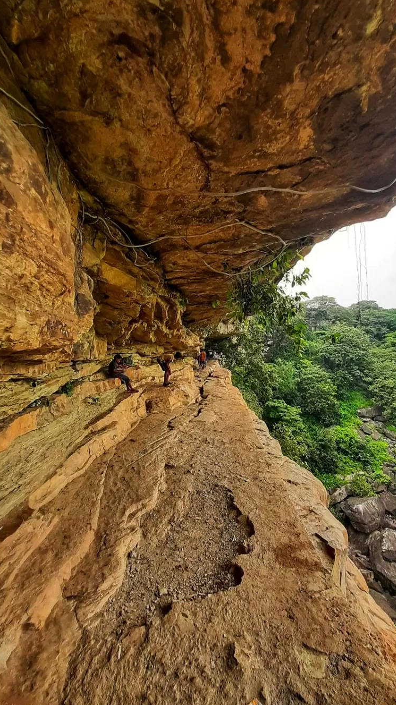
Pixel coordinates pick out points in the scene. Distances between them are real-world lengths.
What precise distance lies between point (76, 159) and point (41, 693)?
12.9ft

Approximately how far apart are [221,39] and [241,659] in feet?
13.1

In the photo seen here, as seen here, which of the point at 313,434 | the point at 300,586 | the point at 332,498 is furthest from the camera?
the point at 313,434

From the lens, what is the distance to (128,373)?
21.3 ft

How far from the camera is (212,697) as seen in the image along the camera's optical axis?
1.70 m

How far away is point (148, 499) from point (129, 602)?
116cm

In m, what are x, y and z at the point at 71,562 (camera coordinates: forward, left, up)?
(2.46, 1.21, -1.98)

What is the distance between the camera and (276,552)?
8.99 ft

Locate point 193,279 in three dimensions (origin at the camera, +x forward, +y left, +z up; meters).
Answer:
(5.43, 0.11, 1.56)

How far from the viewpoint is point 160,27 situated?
140 centimetres

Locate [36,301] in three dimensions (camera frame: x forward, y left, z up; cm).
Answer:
(203, 131, 42)

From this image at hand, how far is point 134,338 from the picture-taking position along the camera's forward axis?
6.52m

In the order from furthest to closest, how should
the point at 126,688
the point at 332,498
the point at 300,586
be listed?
the point at 332,498 → the point at 300,586 → the point at 126,688

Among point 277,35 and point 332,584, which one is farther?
point 332,584

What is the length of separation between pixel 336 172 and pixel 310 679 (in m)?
3.88

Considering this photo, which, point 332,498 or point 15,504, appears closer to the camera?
point 15,504

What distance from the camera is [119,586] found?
2409mm

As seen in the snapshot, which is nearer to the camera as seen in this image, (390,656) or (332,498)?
(390,656)

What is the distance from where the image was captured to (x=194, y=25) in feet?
4.54

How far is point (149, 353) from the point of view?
7.91 metres

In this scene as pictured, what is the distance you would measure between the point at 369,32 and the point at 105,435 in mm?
5059

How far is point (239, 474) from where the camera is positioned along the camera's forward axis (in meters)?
4.10

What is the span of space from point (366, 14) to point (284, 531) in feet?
13.6
